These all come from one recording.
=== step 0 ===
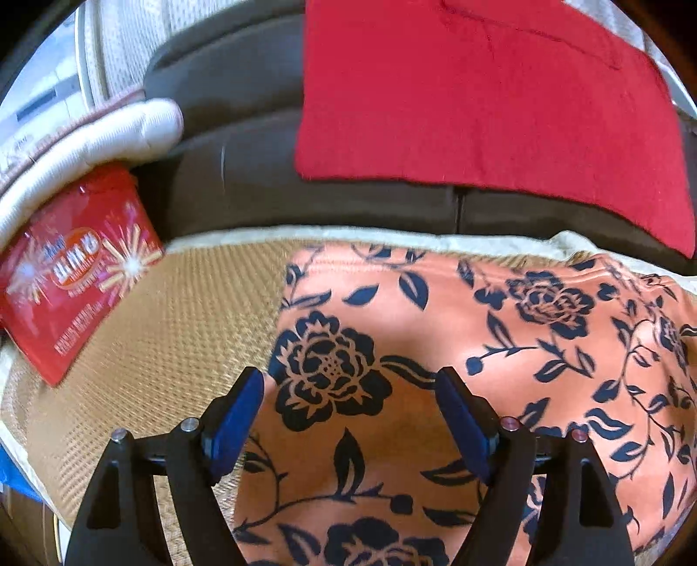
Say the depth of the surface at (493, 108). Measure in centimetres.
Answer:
24.6 cm
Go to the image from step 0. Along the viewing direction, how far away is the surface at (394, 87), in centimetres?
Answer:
27.5 cm
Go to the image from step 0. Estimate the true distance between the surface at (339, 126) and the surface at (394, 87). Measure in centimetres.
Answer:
9.8 cm
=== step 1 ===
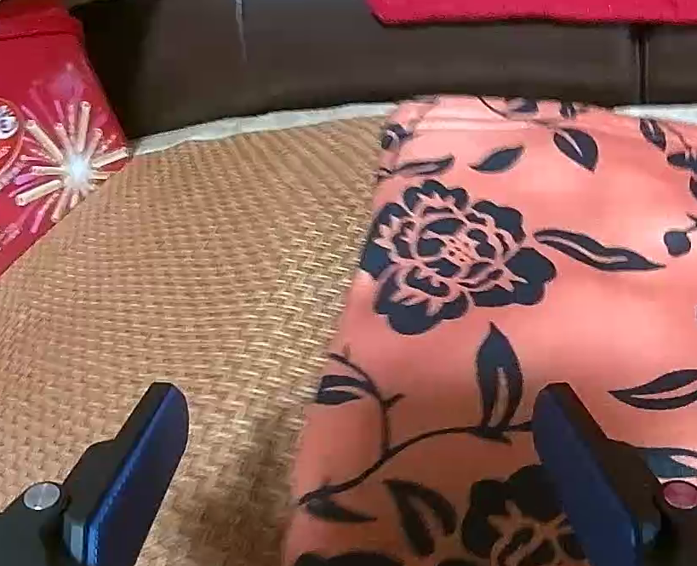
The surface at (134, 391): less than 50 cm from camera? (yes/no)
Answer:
yes
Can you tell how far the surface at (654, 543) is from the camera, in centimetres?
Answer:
6.4 cm
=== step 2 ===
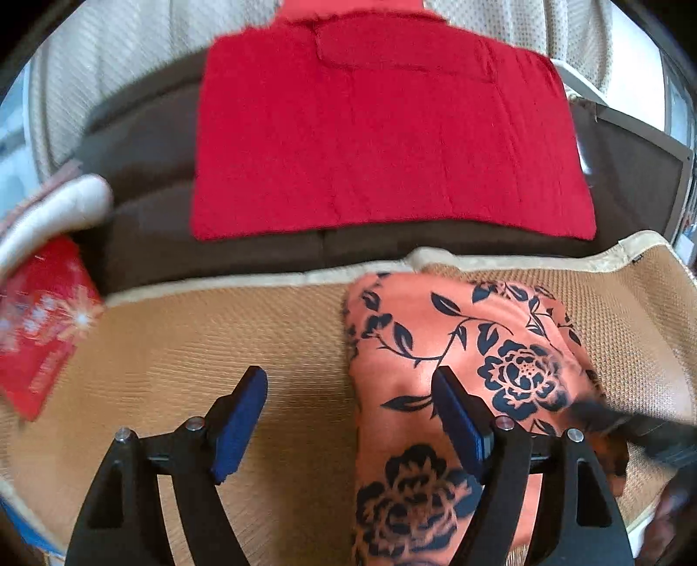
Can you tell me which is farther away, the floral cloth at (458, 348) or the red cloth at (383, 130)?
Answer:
the red cloth
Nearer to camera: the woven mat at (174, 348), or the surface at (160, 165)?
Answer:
the woven mat at (174, 348)
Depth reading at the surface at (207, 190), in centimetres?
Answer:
43.7 cm
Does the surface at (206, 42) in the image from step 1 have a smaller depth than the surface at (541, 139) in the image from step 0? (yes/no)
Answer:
no
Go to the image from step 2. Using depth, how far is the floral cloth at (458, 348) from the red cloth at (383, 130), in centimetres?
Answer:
41.8 cm
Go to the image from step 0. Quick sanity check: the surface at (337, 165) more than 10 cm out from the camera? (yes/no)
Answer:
yes
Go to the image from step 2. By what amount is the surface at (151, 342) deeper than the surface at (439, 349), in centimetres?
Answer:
10.5 cm
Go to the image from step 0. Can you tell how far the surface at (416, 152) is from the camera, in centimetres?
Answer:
29.3 cm
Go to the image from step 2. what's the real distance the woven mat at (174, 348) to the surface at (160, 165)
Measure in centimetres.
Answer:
44.4 cm
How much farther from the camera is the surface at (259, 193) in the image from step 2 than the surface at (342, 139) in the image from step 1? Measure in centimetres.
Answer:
8.8 cm
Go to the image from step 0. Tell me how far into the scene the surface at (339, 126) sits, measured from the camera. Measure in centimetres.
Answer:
30.7 cm
